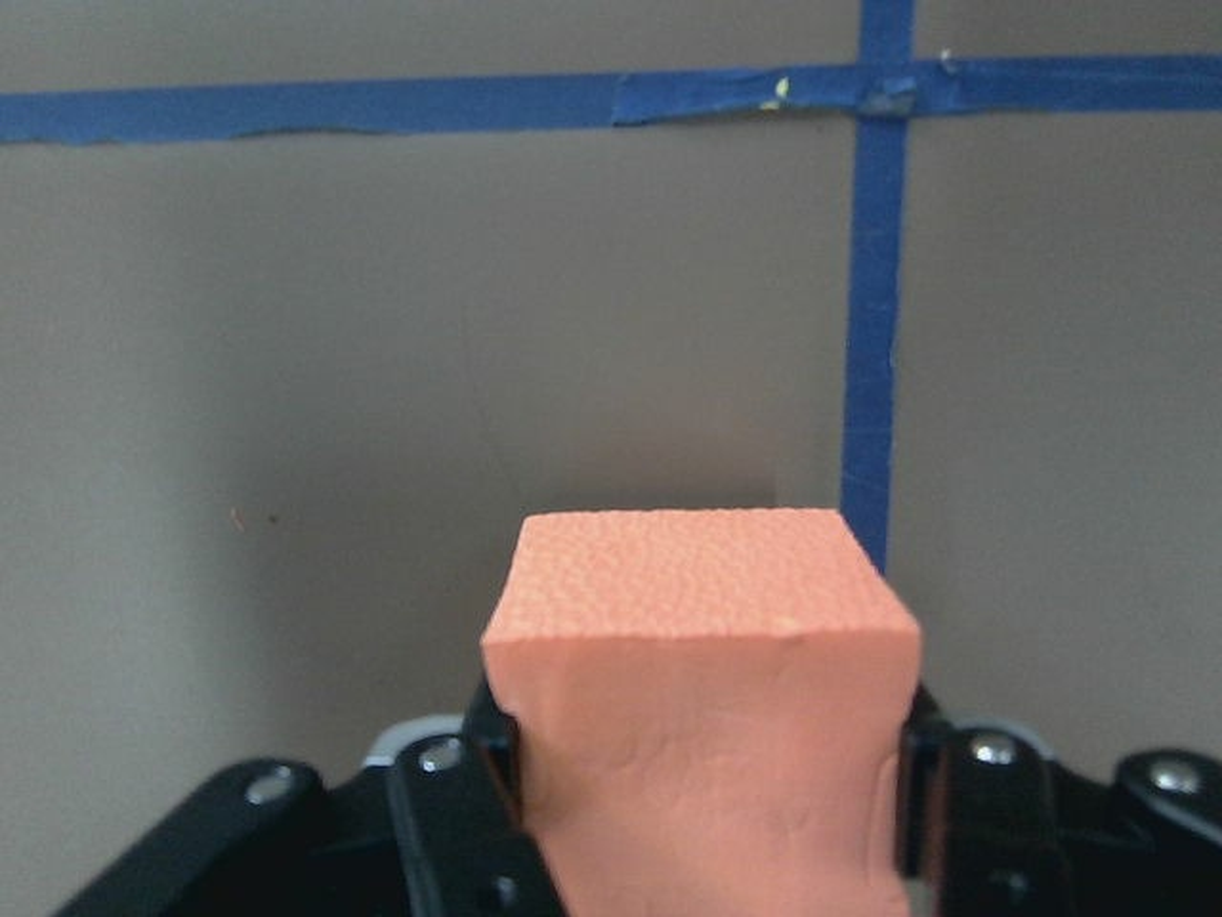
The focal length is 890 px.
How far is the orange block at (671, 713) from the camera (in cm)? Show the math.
Actual size ≈ 5.5 cm
Opposite edges: (510, 713), (905, 713)
Size in the image = 905 − 510 = 395 px
Distance = focal length × actual size ÷ size in the image = 890 × 5.5 ÷ 395 = 12.4 cm
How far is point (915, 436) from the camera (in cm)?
17.9
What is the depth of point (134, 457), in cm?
18.3
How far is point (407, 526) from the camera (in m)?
0.184
